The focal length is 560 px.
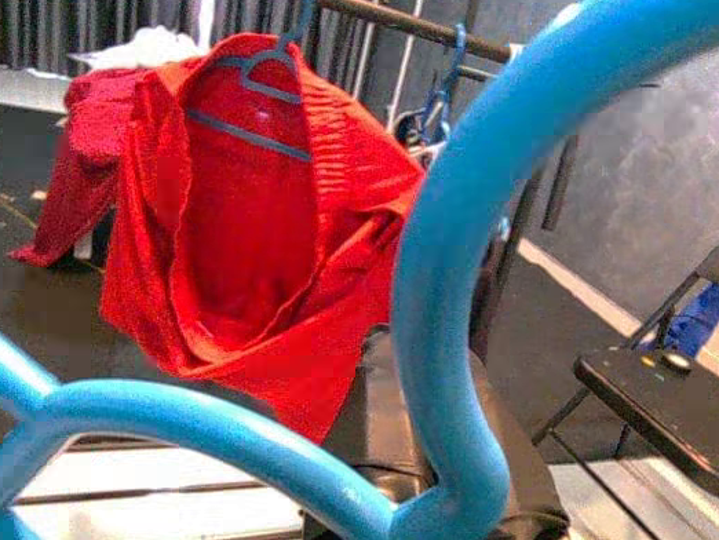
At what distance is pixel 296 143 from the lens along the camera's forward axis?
1.775 feet

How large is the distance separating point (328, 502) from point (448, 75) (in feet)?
1.930

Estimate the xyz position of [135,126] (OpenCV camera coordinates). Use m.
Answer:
(-0.248, -0.160, 0.614)

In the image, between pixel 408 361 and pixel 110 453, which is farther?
pixel 110 453

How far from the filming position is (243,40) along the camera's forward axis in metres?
0.530

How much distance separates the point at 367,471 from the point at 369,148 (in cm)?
44.6

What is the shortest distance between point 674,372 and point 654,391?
0.121m

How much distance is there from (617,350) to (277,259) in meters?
0.828

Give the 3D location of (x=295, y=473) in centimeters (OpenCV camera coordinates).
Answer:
(-0.8, 2.5, 6.8)

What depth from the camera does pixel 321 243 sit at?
517 mm

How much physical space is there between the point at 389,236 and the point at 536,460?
423mm

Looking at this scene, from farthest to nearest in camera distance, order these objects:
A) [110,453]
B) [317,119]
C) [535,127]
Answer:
[110,453]
[317,119]
[535,127]

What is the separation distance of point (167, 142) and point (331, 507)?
0.571 m

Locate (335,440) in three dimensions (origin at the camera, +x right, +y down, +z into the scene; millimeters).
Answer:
(-3, 23, 75)

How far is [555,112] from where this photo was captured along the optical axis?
0.149 feet

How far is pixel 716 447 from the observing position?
0.896 metres

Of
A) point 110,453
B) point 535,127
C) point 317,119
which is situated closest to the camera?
point 535,127

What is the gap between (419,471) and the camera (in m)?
0.070

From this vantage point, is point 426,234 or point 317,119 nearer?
point 426,234

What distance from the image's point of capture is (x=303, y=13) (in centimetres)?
51.4

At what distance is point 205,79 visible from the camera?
21.77 inches

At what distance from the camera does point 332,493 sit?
6.4 centimetres
